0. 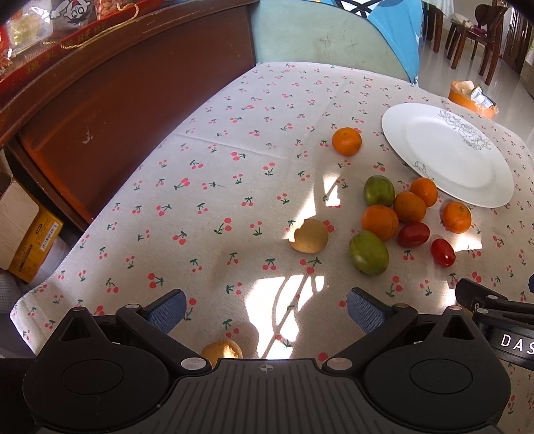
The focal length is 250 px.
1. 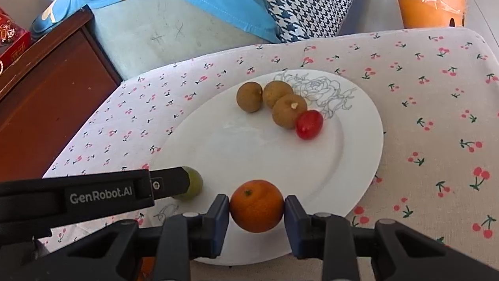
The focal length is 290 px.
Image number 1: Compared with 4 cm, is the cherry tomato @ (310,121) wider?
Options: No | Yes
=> No
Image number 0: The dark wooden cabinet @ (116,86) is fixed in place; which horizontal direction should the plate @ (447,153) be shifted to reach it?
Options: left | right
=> left
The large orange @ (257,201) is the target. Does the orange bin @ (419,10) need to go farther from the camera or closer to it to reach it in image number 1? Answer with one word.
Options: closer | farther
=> closer
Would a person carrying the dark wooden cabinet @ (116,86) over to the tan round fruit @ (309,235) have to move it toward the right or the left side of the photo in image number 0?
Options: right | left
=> right
